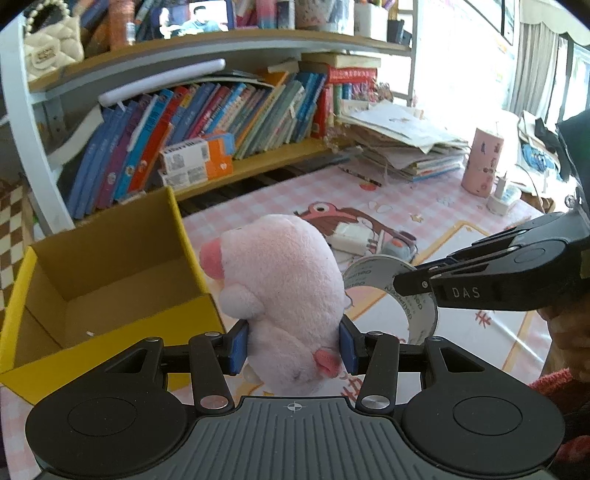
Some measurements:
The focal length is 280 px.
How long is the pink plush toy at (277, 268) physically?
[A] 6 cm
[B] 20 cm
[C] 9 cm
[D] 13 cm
C
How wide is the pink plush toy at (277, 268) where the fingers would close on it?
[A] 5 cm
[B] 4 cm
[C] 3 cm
A
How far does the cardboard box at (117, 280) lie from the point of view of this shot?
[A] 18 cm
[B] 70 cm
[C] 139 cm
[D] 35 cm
D
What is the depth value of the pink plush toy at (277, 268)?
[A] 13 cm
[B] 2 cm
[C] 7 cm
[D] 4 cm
A
